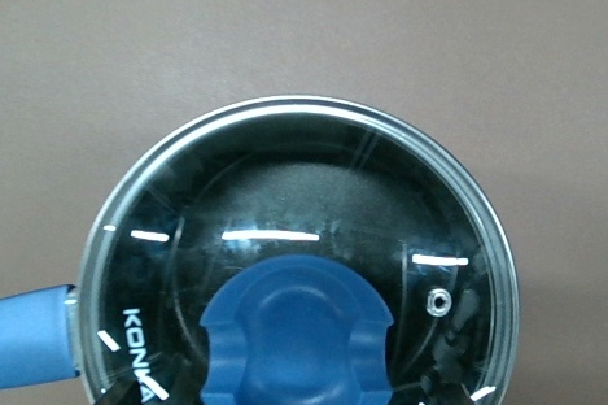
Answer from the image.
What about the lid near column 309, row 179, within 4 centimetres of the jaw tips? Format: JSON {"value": false}
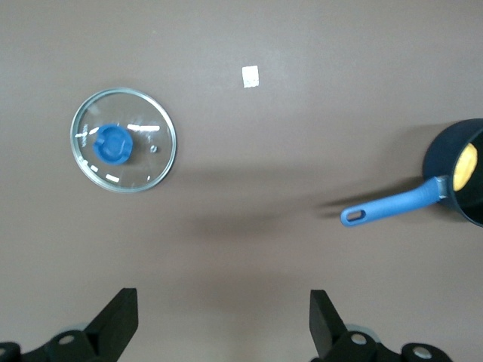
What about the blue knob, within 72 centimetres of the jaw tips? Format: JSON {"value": true}
